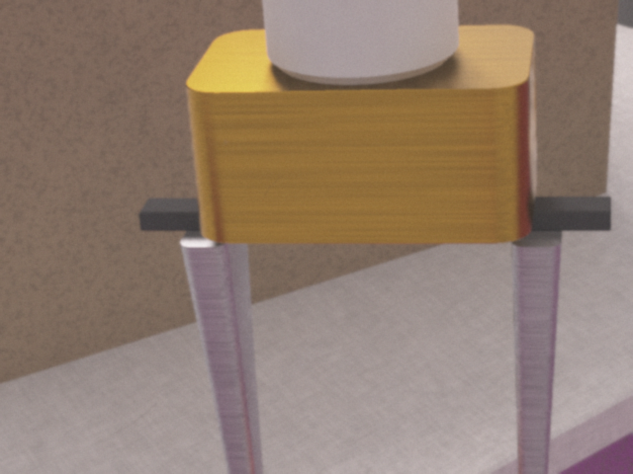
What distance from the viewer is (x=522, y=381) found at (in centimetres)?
49.2

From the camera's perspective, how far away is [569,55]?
93.5 cm

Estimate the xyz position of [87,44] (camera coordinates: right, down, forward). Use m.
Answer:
(-0.107, -0.090, 0.807)

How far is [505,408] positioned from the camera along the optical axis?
85.9 cm

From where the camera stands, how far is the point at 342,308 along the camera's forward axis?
929mm

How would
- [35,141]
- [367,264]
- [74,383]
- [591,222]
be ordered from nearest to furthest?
[591,222] < [35,141] < [74,383] < [367,264]

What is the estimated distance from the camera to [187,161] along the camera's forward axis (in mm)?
867

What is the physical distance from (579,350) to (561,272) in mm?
66

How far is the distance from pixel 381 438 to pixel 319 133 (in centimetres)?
41.5

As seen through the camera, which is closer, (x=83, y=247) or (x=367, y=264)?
(x=83, y=247)

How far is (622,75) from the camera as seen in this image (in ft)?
3.631

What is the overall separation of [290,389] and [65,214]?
14.4cm

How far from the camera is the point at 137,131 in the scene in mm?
845

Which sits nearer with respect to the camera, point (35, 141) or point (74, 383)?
point (35, 141)

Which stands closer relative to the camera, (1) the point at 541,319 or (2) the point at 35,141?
(1) the point at 541,319

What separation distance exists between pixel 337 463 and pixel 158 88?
0.660ft

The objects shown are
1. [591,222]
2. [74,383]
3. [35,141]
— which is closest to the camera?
[591,222]

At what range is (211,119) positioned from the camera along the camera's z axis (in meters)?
0.456

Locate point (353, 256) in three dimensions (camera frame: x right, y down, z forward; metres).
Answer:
(0.020, 0.011, 0.948)

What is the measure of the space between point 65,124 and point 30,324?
115 mm

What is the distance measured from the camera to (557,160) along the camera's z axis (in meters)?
0.973

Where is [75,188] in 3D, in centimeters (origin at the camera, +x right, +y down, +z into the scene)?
(-11.8, -2.4, 84.7)

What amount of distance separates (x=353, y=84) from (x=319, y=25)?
0.018 meters
